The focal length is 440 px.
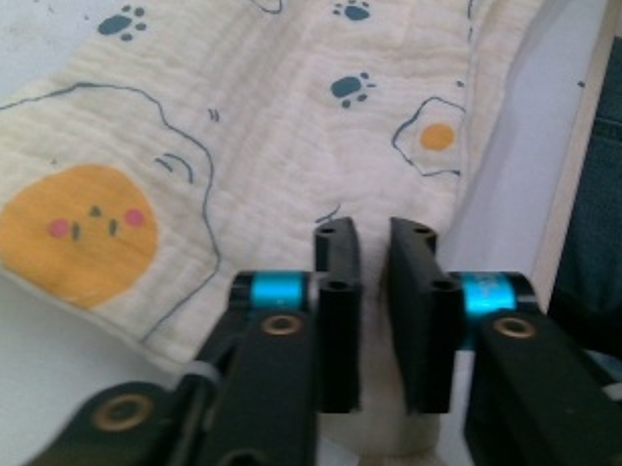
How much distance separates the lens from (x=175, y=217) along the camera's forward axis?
109mm

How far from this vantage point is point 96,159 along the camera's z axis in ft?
0.408

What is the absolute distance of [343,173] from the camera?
0.416 feet

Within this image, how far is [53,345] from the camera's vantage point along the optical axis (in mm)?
117

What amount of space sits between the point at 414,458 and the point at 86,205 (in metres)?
0.106

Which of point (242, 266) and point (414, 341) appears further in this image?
point (242, 266)

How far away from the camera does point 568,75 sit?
173 mm

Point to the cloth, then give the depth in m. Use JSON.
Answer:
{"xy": [203, 114], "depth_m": 0.128}

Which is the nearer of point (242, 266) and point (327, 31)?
point (242, 266)

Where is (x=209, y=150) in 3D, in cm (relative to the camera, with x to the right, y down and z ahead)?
(-2.8, -2.3, 12.3)

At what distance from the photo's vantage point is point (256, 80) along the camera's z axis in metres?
0.145

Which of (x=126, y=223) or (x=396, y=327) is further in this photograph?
(x=126, y=223)

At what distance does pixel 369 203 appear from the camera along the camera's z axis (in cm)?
11.6

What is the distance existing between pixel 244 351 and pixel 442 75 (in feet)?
0.429

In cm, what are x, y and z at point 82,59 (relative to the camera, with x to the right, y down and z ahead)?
(-7.2, -5.4, 14.0)

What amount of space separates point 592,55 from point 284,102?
13.5 centimetres

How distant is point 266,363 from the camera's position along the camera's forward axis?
0.059 metres

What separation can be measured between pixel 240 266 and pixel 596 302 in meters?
0.277
